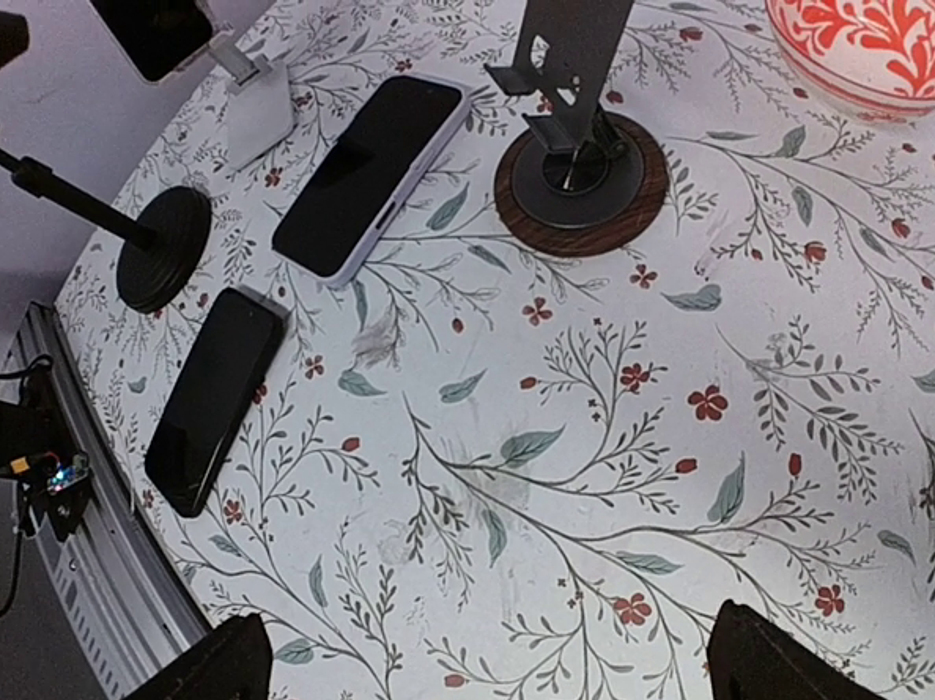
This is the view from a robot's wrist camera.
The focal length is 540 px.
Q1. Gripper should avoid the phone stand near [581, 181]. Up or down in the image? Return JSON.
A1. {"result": "down"}

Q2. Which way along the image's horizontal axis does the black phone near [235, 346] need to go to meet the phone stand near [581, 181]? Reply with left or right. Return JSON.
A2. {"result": "right"}

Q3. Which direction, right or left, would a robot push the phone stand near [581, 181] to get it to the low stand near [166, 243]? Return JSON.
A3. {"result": "left"}

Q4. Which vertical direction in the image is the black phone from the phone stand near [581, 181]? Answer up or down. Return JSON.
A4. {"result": "down"}

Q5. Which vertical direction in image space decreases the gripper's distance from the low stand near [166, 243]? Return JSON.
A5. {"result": "up"}

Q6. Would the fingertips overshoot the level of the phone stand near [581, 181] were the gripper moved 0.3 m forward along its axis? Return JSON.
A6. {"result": true}

